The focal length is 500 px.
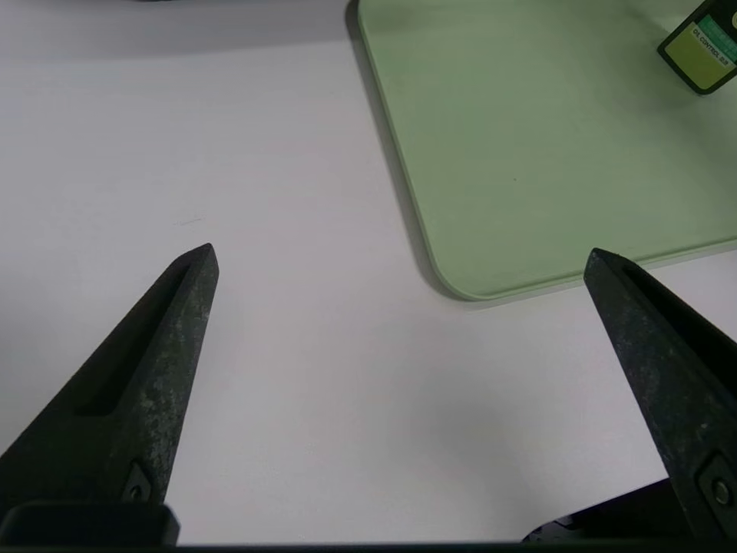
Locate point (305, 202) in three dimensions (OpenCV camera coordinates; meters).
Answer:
(-0.043, -0.050, 0.335)

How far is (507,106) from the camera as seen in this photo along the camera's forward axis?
392 millimetres

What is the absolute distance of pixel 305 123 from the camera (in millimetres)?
354

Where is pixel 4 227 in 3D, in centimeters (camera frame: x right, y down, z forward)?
(-21.8, -2.9, 29.1)

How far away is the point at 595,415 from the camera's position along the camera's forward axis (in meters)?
0.330

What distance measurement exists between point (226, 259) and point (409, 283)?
0.120m

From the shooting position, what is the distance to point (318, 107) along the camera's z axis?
0.360 m

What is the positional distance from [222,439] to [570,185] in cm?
30.6

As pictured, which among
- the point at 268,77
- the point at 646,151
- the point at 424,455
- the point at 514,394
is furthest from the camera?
the point at 646,151

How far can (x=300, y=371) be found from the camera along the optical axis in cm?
30.1

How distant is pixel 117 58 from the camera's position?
13.38 inches

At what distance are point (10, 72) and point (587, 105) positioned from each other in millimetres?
427

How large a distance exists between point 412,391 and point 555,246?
153 mm

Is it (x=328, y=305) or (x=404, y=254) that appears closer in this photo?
(x=328, y=305)

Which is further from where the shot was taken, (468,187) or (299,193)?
(468,187)

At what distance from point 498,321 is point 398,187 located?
0.382 ft

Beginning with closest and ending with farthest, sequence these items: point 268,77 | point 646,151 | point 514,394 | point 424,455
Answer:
point 424,455 < point 514,394 < point 268,77 < point 646,151

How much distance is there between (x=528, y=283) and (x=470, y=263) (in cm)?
4.4

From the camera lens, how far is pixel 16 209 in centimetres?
29.6

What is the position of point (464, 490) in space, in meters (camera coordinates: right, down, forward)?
(0.058, 0.130, 0.299)

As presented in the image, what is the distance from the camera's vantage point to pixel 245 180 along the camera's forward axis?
1.088 feet

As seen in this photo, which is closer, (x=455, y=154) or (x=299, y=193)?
(x=299, y=193)

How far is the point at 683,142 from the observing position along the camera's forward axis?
42.0cm
